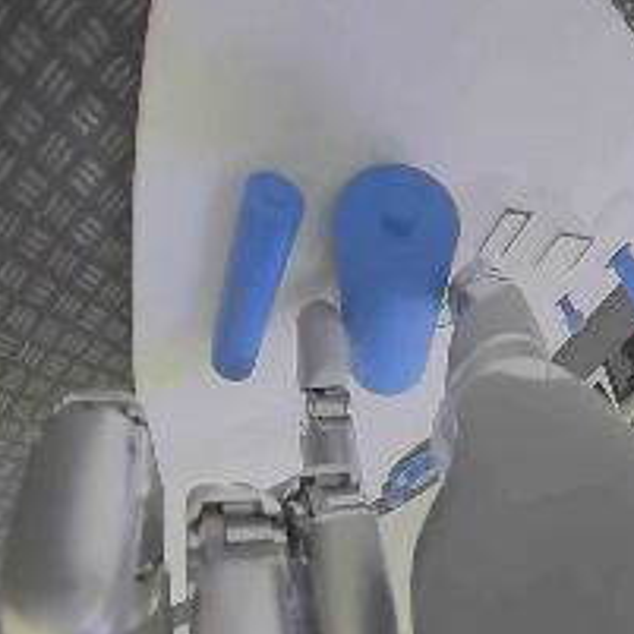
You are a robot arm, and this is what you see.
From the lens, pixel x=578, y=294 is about 10.9 inches away.
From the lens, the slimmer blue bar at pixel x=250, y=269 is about 3.9 inches away.
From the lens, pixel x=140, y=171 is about 3.5 inches away.
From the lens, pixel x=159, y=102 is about 3.2 inches away.
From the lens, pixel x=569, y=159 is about 5.9 inches away.
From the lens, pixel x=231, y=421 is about 6.8 inches away.
